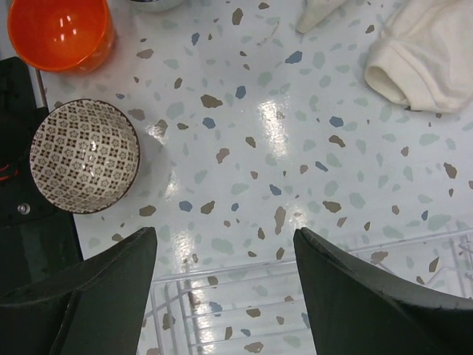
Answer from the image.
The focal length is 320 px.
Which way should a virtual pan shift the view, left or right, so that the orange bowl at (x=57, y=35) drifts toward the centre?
left
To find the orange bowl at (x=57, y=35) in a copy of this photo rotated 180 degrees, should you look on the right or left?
right
